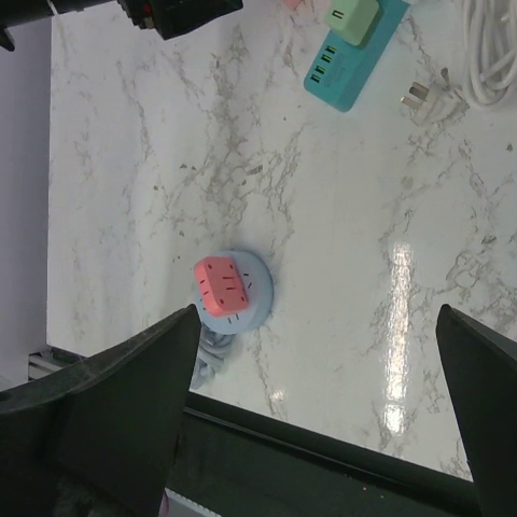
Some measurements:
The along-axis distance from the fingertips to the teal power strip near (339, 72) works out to three hundred thirty-three millimetres.
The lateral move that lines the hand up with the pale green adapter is twenty-eight millimetres right.
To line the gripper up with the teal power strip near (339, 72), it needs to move twenty-two millimetres right.
